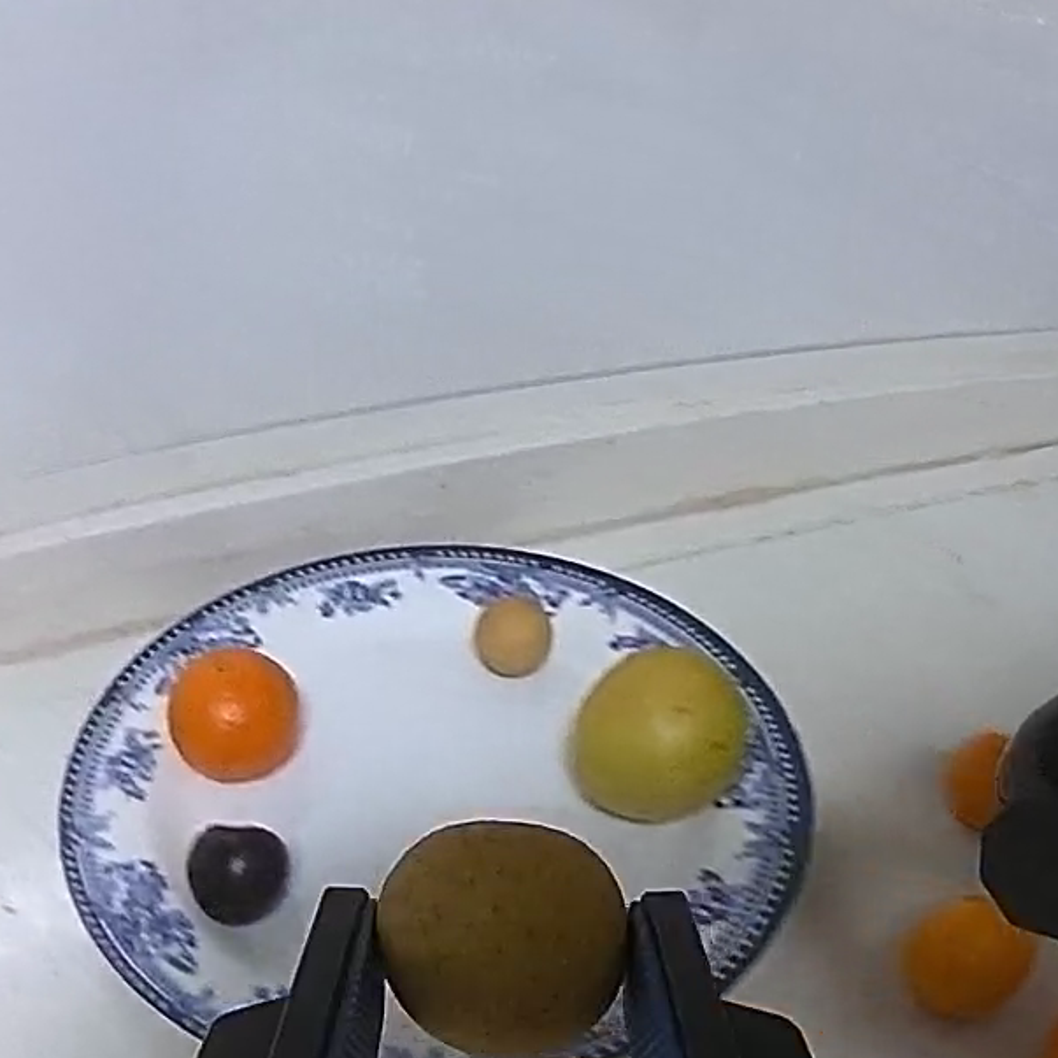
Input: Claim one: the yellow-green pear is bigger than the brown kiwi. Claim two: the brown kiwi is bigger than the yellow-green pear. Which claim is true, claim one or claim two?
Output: Claim one
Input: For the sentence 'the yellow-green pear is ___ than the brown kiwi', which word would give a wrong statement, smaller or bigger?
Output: Smaller
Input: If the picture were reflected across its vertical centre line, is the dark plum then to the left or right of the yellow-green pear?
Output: Right
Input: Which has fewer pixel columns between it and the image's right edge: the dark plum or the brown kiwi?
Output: The brown kiwi
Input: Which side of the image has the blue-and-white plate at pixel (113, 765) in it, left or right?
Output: Left
